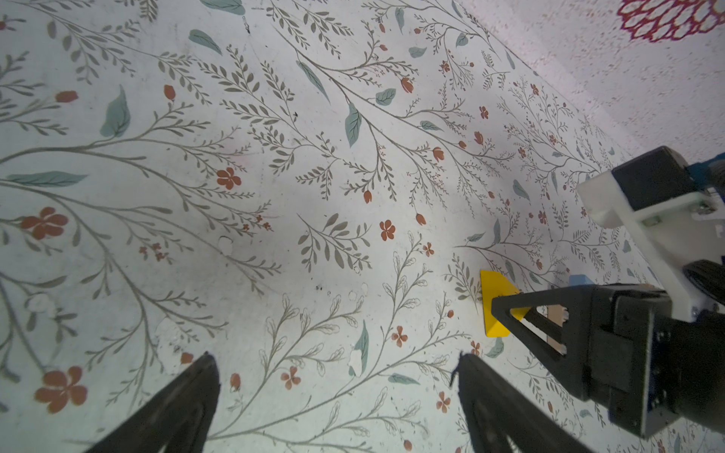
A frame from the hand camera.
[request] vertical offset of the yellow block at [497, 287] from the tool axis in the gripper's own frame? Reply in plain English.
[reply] For the arm to point straight at the yellow block at [497, 287], its up/down shift in the gripper frame is 7.8 cm down.
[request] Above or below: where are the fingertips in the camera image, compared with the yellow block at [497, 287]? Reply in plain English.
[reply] The fingertips appear below the yellow block at [497, 287] in the camera image.
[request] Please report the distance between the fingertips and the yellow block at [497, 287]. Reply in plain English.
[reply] Measured at the fingertips, my distance to the yellow block at [497, 287] is 22.2 cm.
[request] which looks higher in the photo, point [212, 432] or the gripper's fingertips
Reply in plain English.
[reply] The gripper's fingertips are higher in the photo.
